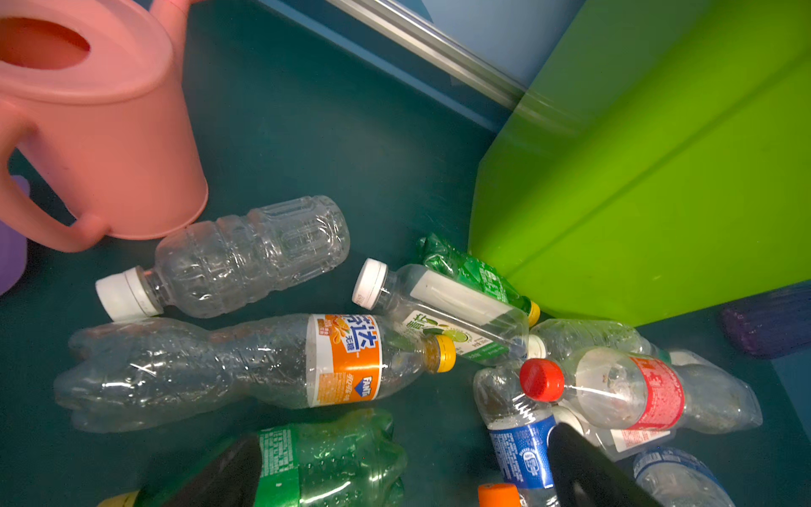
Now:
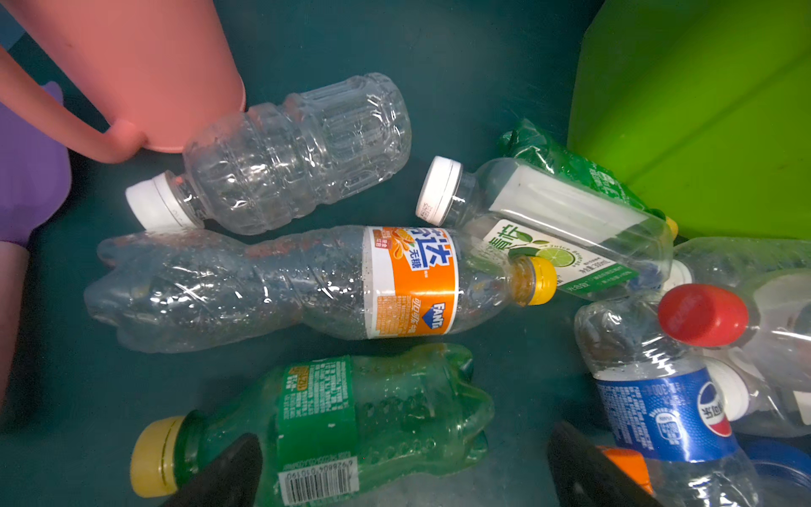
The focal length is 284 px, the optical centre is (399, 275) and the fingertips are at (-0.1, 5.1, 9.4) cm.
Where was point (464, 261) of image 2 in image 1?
[386, 342]
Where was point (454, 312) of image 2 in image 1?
[379, 383]
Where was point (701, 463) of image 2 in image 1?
[551, 488]
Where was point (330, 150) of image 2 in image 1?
[285, 255]
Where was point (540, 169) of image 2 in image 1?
[442, 272]
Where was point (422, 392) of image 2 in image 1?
[352, 450]
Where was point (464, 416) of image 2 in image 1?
[384, 468]
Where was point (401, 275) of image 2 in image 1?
[339, 356]
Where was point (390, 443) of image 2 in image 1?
[325, 495]
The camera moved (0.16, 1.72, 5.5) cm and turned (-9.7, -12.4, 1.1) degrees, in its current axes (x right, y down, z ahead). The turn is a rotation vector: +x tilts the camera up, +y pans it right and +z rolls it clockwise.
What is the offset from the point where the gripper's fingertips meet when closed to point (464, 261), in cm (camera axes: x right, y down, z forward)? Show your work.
Same point in image 1: (386, 342)
Lens distortion: small, but non-square pixels can throw off triangulation
Depth by eye ≈ 15.2 cm
Right of the camera = (x - centre x) × depth / focal length = (464 - 399) × 15.2 / 284 = 3.5 cm
Down from the camera = (y - centre y) × depth / focal length = (261 - 275) × 15.2 / 284 = -0.7 cm
From the fingertips = (right, down, depth) - fingertips = (3.5, -0.7, 15.2) - (-0.1, 5.1, 9.4) = (3.6, -5.8, 5.8) cm
Between the fingers? no
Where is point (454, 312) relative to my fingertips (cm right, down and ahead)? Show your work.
Same point in image 1: (379, 383)
Lens distortion: small, but non-square pixels can throw off triangulation
Depth by eye ≈ 15.3 cm
Right of the camera = (x - centre x) × depth / focal length = (454 - 399) × 15.3 / 284 = 3.0 cm
Down from the camera = (y - centre y) × depth / focal length = (312 - 275) × 15.3 / 284 = 2.0 cm
From the fingertips = (right, down, depth) - fingertips = (3.0, 2.0, 15.3) - (-0.1, 5.1, 9.4) = (3.1, -3.1, 5.9) cm
Between the fingers? no
